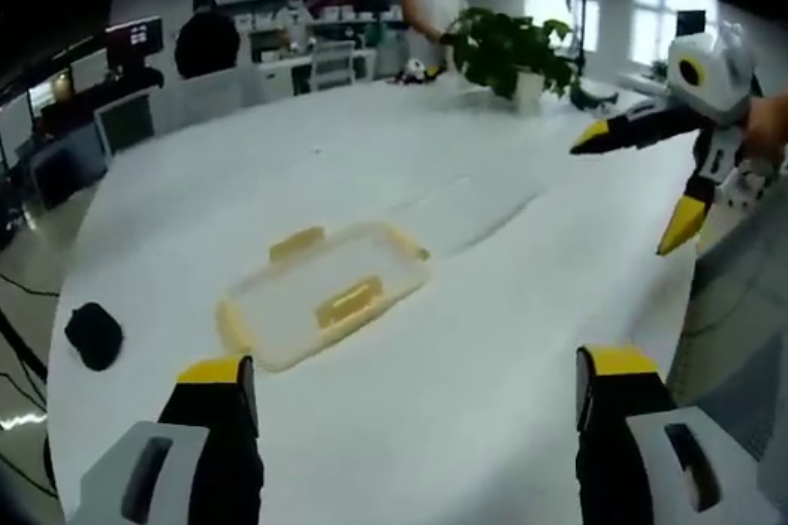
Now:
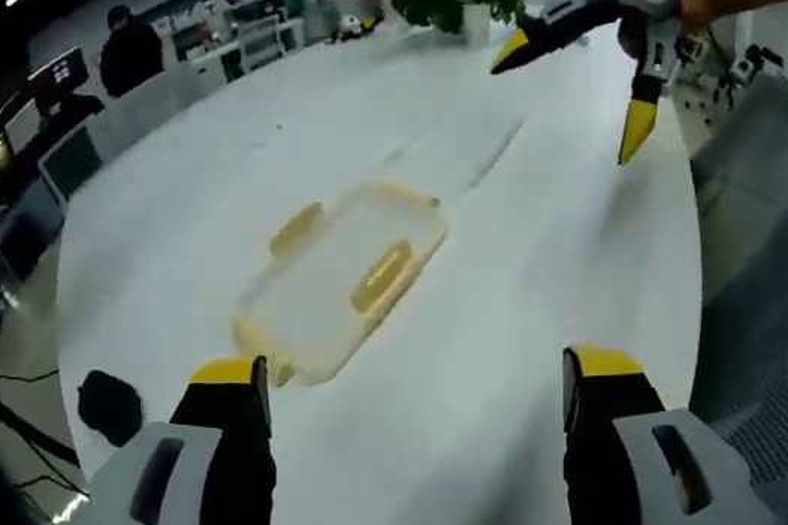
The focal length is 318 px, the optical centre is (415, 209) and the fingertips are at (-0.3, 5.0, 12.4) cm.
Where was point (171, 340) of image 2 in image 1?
[165, 303]
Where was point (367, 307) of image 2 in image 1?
[328, 324]
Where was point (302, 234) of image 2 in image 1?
[301, 249]
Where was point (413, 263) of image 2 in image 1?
[382, 300]
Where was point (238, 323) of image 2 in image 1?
[224, 308]
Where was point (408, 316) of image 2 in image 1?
[362, 343]
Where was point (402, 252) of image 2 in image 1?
[372, 286]
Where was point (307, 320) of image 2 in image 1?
[279, 321]
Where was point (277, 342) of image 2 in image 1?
[251, 333]
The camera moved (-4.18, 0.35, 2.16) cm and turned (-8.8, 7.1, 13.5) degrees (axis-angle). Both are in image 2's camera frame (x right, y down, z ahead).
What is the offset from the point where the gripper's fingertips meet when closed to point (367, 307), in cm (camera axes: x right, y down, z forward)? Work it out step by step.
Same point in image 1: (328, 324)
Lens distortion: small
Without the rotation = (328, 324) rotated by (8.8, -7.1, -13.5) degrees = (313, 296)
Shift in x = 313 − 367 = -54 px
Pixels from centre = 313 − 415 = -102 px
Depth = (focal length × move right − pixels from centre × move ahead) / shift = (318 × (-4.18) − (-102) × 2.16) / (-54) = (-1329.24 − (-220.32)) / (-54) = -1108.92 / (-54) = 20.5 cm
Right of the camera ≈ -3.3 cm
Down from the camera ≈ 6.6 cm
From the fingertips = (right, down, depth) − fingertips = (-3.3, 6.6, 20.5) − (-0.3, 5.0, 12.4) = (-3.0, 1.6, 8.1) cm
Between the fingers? no
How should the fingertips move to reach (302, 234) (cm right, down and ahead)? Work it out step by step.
Same point in image 1: (301, 249)
Lens distortion: small
Without the rotation = (301, 249) rotated by (8.8, -7.1, -13.5) degrees = (264, 232)
Shift in x = 264 − 302 = -38 px
Pixels from centre = 264 − 415 = -151 px
Depth = (focal length × move right − pixels from centre × move ahead) / shift = (318 × (-4.18) − (-151) × 2.16) / (-38) = (-1329.24 − (-326.16)) / (-38) = -1003.08 / (-38) = 26.4 cm
Right of the camera ≈ -9.8 cm
Down from the camera ≈ 2.1 cm
From the fingertips = (right, down, depth) − fingertips = (-9.8, 2.1, 26.4) − (-0.3, 5.0, 12.4) = (-9.5, -2.9, 14.0) cm
Between the fingers? no
